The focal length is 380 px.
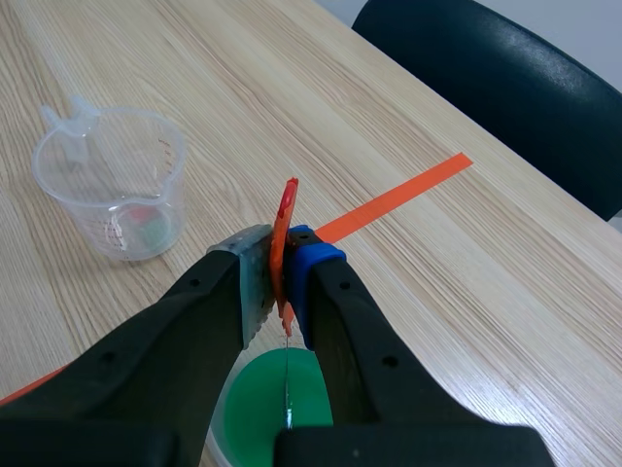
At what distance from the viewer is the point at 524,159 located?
470mm

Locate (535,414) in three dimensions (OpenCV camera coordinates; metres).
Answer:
(0.159, 0.134, 0.274)

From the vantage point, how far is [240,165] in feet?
1.24

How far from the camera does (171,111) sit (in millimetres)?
410

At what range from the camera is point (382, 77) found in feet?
1.65

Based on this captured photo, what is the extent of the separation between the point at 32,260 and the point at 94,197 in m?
0.07

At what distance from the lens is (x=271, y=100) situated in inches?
17.38

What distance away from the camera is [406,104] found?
1.553ft

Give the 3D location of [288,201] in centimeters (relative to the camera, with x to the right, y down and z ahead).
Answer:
(-0.9, -1.0, 12.5)

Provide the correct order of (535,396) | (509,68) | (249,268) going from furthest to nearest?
(509,68)
(535,396)
(249,268)

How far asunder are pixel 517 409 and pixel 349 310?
0.27m

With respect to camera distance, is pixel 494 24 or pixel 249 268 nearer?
pixel 249 268

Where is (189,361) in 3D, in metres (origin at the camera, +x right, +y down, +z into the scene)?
(-0.027, 0.027, 0.079)

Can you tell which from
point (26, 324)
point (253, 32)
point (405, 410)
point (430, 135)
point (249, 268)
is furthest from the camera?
point (253, 32)

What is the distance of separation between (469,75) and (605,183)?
212 mm

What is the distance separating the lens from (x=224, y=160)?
37.8 cm

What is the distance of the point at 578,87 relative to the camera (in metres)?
0.44

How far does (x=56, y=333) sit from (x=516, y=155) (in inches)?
19.02

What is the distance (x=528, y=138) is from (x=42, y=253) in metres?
0.52

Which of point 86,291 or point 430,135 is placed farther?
point 430,135

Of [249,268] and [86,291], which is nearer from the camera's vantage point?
[249,268]

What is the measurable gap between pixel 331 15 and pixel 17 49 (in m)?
0.42

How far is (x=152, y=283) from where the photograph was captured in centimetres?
29.2
